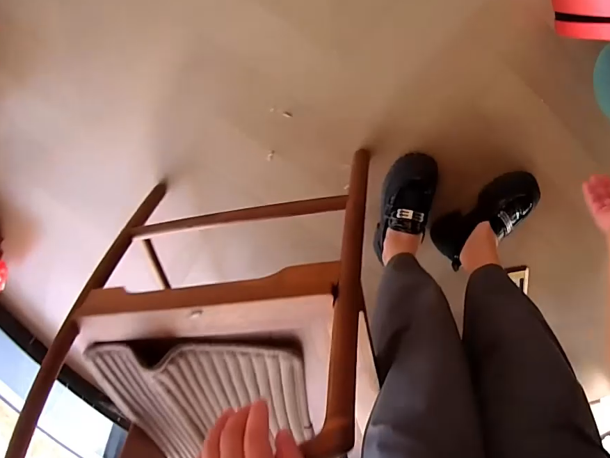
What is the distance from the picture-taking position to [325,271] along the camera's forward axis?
563 mm

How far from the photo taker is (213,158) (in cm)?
96.2

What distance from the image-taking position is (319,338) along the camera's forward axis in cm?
57.3

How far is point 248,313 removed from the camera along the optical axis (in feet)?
1.83

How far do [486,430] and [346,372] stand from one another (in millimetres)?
272

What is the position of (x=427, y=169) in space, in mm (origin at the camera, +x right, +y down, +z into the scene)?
(256, -130, 885)

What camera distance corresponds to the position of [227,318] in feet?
1.83

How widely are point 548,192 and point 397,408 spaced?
2.554ft

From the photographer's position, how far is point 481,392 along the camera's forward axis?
582mm

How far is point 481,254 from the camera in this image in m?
0.86

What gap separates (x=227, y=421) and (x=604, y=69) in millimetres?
942

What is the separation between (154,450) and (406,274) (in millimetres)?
624

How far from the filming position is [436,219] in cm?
102.9

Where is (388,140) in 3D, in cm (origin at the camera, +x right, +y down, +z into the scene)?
(18.1, -19.9, 94.3)

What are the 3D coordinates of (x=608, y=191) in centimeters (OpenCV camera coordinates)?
(43.3, -6.3, 51.0)

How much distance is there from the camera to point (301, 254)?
1.10m
